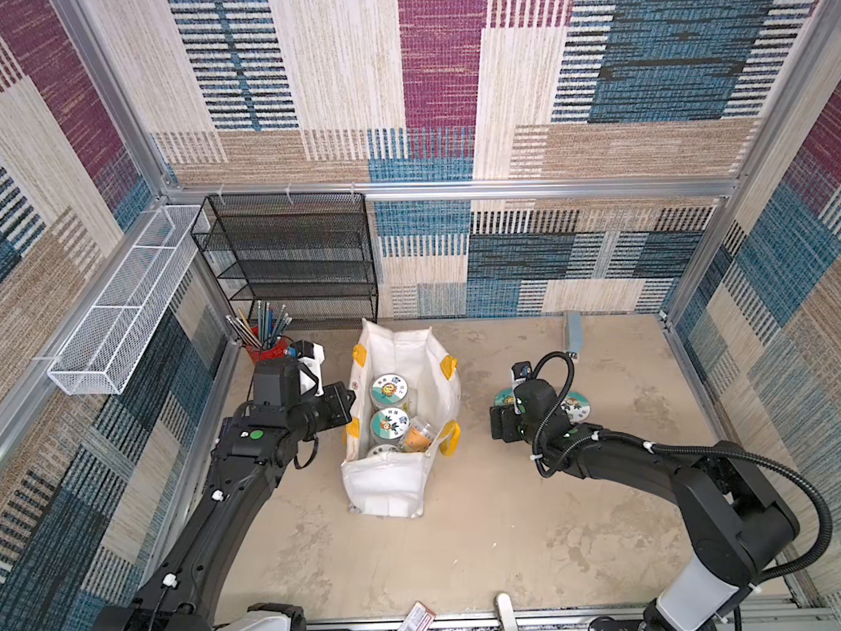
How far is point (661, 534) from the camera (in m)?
0.871
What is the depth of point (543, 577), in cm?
83.1
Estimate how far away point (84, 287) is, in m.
0.747
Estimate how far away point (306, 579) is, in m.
0.830
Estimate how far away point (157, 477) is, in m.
0.924
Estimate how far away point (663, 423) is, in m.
1.027
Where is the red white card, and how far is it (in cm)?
(413, 628), 76.8 cm
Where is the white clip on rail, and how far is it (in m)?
(506, 613), 0.760 m
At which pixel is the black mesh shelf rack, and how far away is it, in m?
(261, 247), 1.090 m
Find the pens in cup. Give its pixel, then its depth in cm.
(270, 329), 106.6 cm
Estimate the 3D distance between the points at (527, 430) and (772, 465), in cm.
38.6
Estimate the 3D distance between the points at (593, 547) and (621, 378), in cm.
43.3
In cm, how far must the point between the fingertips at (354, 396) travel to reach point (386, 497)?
22.0
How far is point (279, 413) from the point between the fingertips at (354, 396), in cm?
22.0
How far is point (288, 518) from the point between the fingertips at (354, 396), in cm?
30.3
